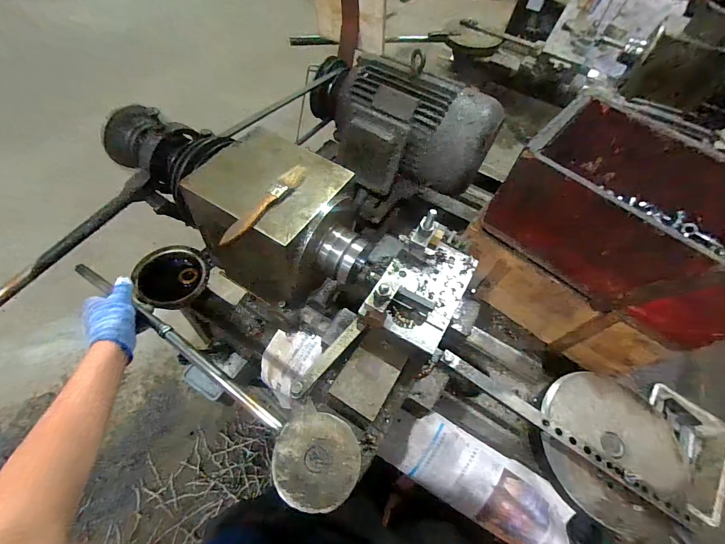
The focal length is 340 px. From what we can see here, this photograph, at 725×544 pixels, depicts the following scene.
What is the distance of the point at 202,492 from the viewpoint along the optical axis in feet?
3.497

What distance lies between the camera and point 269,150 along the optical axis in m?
0.474

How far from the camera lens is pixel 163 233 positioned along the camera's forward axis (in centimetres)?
167.7

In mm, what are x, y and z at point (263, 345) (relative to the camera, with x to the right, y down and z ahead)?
(-187, 138, 628)

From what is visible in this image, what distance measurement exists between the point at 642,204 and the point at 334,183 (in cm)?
56.1

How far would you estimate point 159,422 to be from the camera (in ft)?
3.798

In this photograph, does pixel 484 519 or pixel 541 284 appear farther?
pixel 541 284

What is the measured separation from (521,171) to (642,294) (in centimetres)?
24.3

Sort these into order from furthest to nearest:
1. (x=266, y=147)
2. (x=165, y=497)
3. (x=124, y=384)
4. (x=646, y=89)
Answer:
(x=124, y=384), (x=165, y=497), (x=646, y=89), (x=266, y=147)

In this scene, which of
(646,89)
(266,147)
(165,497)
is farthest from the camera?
(165,497)

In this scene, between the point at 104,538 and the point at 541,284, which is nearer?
the point at 541,284

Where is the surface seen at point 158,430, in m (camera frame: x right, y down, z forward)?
(-0.708, 0.549, 1.148)

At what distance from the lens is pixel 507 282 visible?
2.151 feet

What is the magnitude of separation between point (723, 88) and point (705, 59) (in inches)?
3.38

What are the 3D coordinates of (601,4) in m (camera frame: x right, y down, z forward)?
(1.411, -1.586, 2.087)

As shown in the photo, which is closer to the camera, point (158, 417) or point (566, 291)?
point (566, 291)

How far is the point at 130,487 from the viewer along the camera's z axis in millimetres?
1056

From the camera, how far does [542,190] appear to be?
1.729 feet

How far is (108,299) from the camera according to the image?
437 mm

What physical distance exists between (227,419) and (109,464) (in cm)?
36.7

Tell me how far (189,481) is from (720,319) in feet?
4.374

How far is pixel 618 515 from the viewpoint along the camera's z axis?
0.417 meters

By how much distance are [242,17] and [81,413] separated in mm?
1486
